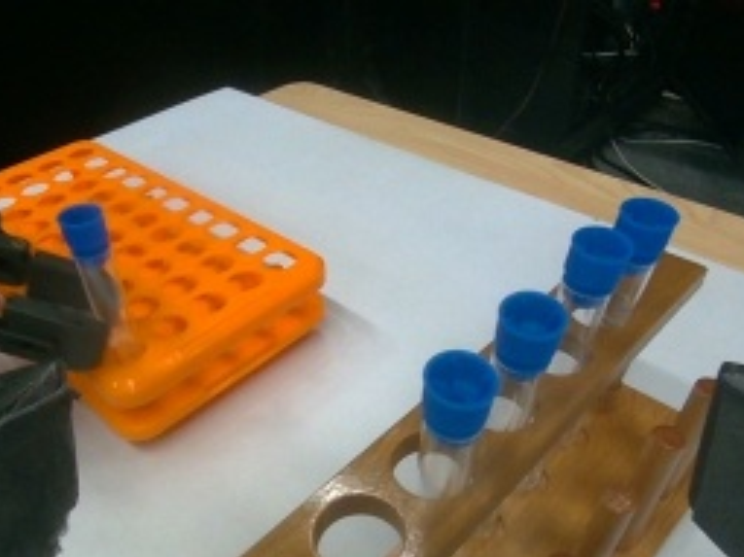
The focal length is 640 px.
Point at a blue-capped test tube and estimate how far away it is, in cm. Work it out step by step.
Pixel: (456, 374)
Opposite edges: (423, 422), (481, 426)
Size in pixels = √((481 − 423)² + (426 − 422)²) = 58 px
True size ≈ 1.3 cm
Distance = focal length × true size ÷ size in pixels = 640 × 1.3 ÷ 58 = 14.3 cm
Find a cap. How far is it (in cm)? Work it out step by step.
Pixel: (646, 223)
Opposite edges: (647, 199), (647, 263)
Size in pixels = 263 − 199 = 64 px
True size ≈ 1.9 cm
Distance = focal length × true size ÷ size in pixels = 640 × 1.9 ÷ 64 = 19.0 cm
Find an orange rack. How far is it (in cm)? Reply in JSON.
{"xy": [220, 281], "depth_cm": 30.6}
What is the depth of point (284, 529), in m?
0.16
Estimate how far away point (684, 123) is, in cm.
187.4
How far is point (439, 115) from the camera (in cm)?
156.5
